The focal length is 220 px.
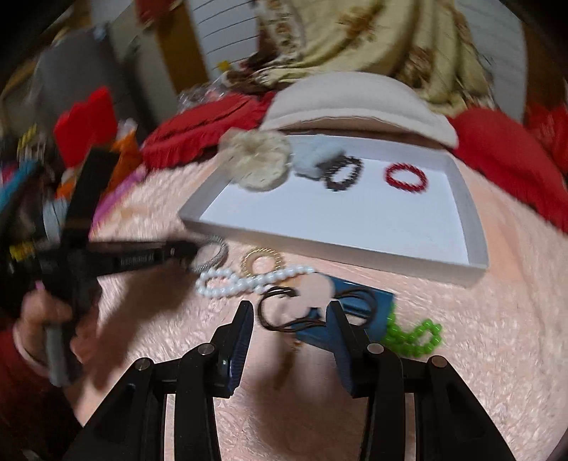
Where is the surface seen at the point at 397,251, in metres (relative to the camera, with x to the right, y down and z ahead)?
(0.107, 0.000, 0.191)

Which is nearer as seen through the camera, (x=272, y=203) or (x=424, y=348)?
(x=424, y=348)

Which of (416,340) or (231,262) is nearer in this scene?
(416,340)

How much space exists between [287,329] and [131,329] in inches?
7.01

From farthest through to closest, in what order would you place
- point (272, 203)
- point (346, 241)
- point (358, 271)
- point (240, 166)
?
point (240, 166) → point (272, 203) → point (346, 241) → point (358, 271)

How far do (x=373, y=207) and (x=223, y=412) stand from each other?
0.248 m

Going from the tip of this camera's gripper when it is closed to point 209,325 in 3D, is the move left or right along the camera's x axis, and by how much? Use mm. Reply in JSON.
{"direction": "left", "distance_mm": 68}

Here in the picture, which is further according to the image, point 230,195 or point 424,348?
point 230,195

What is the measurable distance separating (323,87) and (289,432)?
509 mm

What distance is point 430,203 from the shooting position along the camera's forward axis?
0.221 meters

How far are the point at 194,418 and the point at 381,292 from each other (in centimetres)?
13.3

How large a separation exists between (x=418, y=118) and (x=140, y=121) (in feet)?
5.236

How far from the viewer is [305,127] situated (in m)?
0.382

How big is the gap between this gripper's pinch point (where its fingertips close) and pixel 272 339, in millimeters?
48

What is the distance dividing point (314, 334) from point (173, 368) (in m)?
0.092

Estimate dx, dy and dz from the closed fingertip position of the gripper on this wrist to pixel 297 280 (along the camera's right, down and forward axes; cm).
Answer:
(0.9, -1.1, 6.3)

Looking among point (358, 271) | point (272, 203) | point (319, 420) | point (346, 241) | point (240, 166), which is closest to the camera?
point (319, 420)

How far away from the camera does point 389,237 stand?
0.202m

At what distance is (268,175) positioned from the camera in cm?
27.9

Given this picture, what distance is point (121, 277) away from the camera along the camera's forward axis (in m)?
0.239

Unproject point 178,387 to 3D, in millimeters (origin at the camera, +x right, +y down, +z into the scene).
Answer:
(-35, 44, 55)

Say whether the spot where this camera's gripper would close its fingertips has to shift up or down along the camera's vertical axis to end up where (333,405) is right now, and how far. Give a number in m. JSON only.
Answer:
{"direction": "down", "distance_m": 0.070}

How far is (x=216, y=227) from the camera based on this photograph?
0.745 ft

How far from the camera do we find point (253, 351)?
0.519 ft

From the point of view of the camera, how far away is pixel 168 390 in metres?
0.063

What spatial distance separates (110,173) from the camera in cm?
11.8

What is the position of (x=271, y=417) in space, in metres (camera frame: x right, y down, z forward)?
(-0.010, 0.117, 0.122)
